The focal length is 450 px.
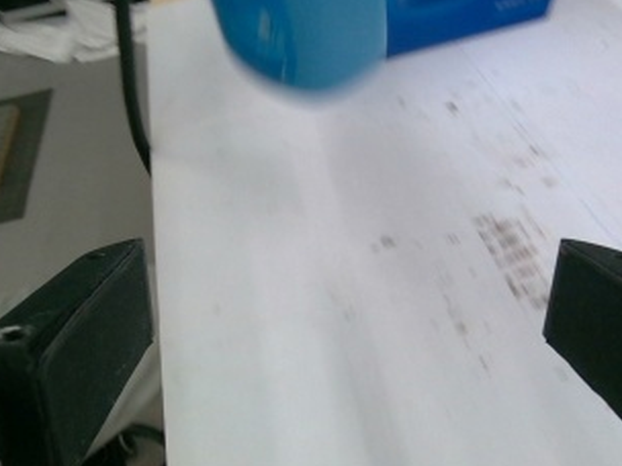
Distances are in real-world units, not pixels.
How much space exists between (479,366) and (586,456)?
0.063 m

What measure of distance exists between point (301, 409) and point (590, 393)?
0.156 m

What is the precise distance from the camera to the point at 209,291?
0.995 feet

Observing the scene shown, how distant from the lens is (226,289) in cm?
30.2

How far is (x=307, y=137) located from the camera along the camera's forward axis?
0.372m

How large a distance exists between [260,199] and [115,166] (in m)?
1.160

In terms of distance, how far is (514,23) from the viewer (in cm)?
41.6

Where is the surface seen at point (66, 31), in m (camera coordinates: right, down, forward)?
(-0.950, -0.783, 1.704)

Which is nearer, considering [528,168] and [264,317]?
[264,317]

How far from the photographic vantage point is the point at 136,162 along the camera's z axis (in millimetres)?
1343

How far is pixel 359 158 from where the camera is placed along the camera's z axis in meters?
0.352

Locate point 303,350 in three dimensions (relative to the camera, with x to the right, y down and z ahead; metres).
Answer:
(-0.005, 0.072, 0.272)

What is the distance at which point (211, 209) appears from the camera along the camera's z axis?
1.125 ft

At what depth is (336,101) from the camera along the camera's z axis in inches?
15.48

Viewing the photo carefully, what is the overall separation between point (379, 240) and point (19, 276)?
1.189 meters

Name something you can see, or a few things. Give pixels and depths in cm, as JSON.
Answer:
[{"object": "sheet", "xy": [334, 295], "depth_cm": 28.9}, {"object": "bottle", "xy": [297, 33], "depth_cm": 12.1}]

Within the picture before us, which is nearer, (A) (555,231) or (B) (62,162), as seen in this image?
(A) (555,231)

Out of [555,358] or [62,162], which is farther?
[62,162]
